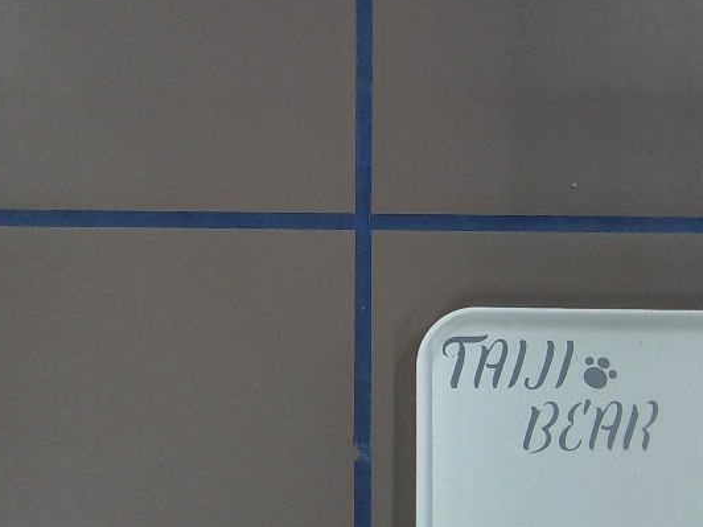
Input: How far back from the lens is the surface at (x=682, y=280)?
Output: It's about 38.0 centimetres away.
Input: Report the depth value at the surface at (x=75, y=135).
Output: Depth: 35.9 centimetres.
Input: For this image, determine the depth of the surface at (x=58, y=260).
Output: I'd say 35.6 centimetres.
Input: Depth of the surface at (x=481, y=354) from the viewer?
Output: Roughly 36.7 centimetres.
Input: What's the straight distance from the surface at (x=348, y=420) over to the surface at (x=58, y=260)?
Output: approx 19.5 centimetres
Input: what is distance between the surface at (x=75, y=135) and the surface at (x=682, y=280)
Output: Around 37.5 centimetres, point to point.
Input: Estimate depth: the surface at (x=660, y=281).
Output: That's 37.9 centimetres.
